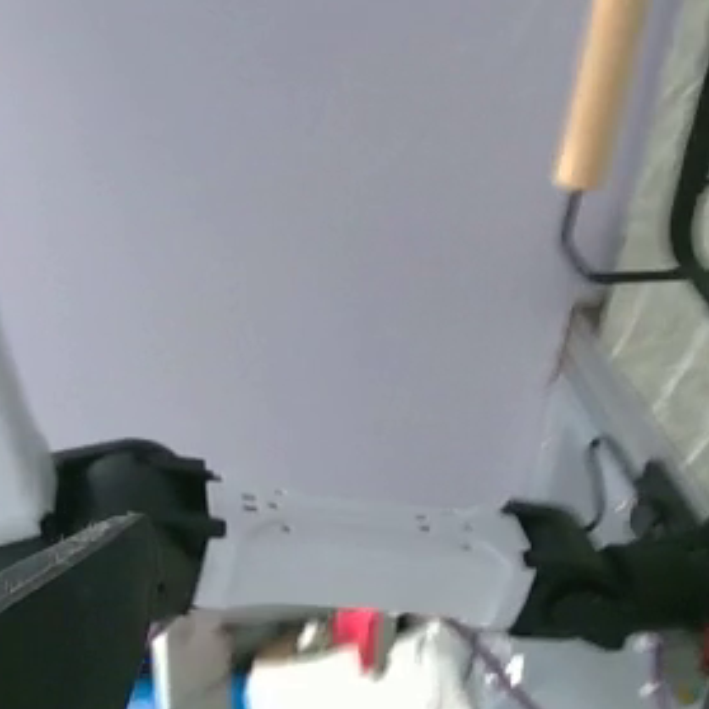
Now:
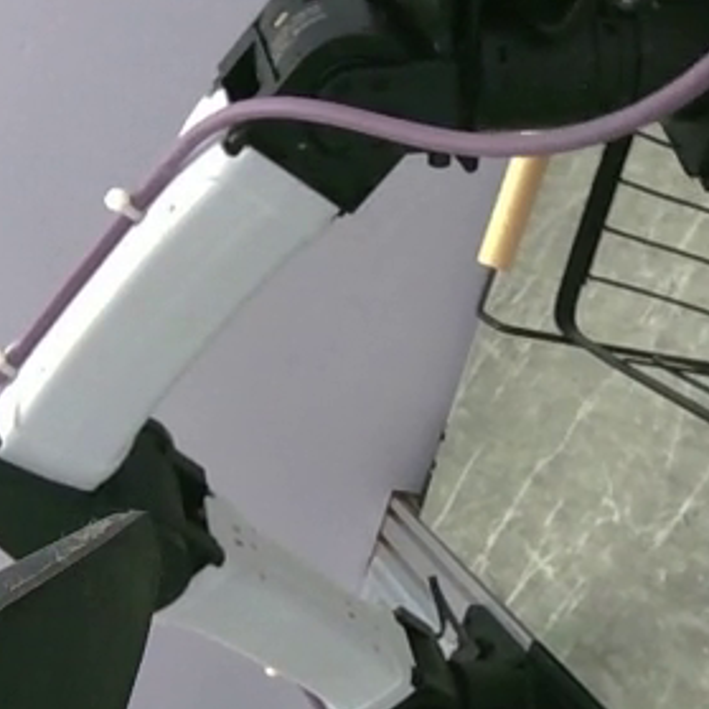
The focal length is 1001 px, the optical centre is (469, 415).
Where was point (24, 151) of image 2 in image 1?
[88, 3]
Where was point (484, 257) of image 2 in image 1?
[562, 176]
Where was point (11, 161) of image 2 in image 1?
[78, 18]
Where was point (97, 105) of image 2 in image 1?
out of view
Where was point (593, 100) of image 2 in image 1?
moved
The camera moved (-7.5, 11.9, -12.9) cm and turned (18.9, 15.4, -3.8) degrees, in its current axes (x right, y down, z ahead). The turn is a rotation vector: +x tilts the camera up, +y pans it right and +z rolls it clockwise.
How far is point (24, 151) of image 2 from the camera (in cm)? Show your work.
Match in image 1: (88, 3)
Lens distortion: small
Without the rotation = (88, 3) rotated by (-18.9, -15.4, 3.8) degrees = (-193, 290)
Shift in x = -193 − 24 = -217 px
Pixels from centre = -193 − 469 = -662 px
Depth = (focal length × move right − pixels from centre × move ahead) ÷ shift = (1001 × (-7.5) − (-662) × (-12.9)) ÷ (-217) = (-7507.5 − 8539.8) ÷ (-217) = -16047.3 ÷ (-217) = 74.0 cm
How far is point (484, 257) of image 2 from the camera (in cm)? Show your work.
Match in image 1: (562, 176)
Lens distortion: small
Without the rotation = (562, 176) rotated by (-18.9, -15.4, 3.8) degrees = (294, 509)
Shift in y = 509 − 257 = 252 px
Pixels from centre = 509 − 415 = 94 px
Depth = (focal length × move down − pixels from centre × move ahead) ÷ shift = (1001 × 11.9 − 94 × (-12.9)) ÷ 252 = (11911.9 − (-1212.6)) ÷ 252 = 13124.5 ÷ 252 = 52.1 cm
